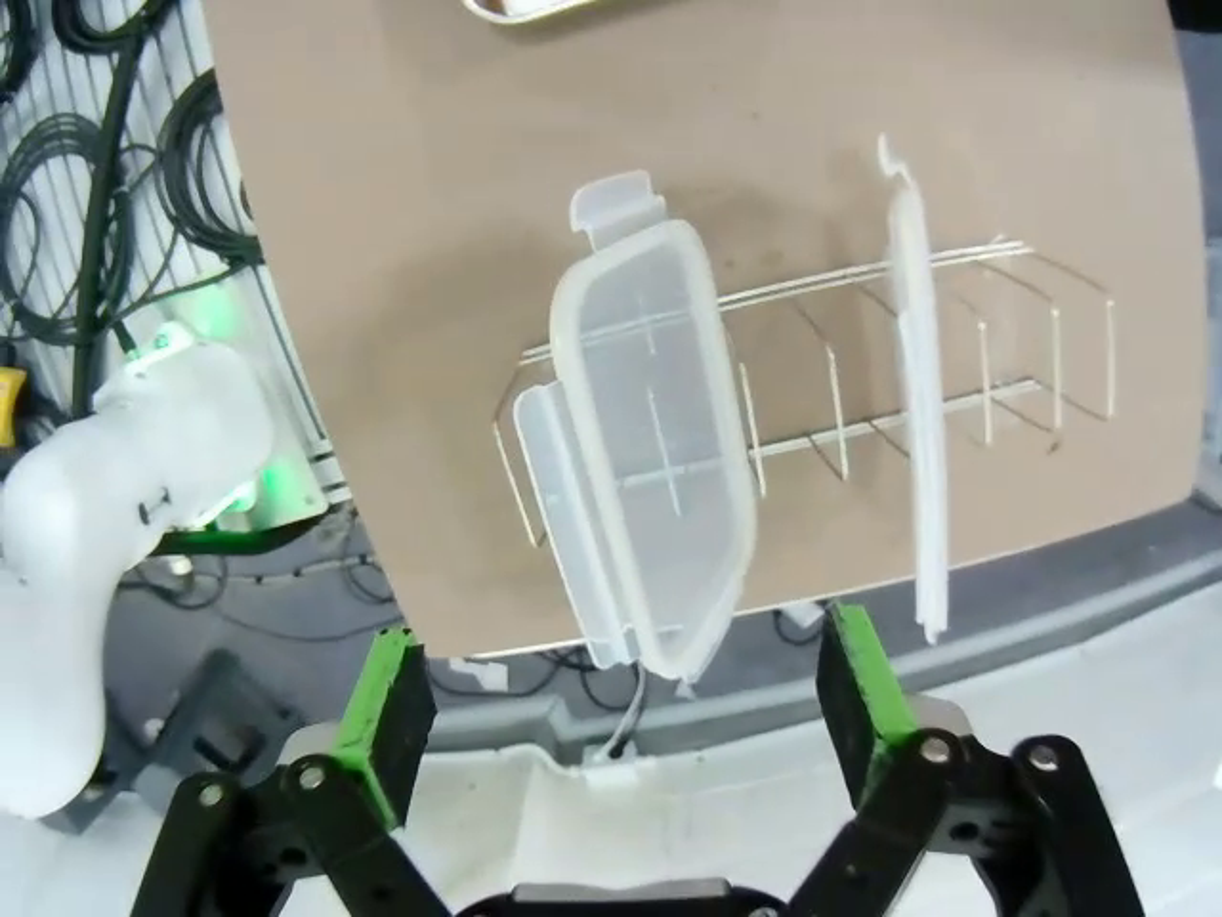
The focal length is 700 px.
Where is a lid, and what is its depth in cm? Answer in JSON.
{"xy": [659, 482], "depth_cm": 29.7}
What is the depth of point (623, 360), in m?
0.27
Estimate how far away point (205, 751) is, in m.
1.61
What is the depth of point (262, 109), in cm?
33.4
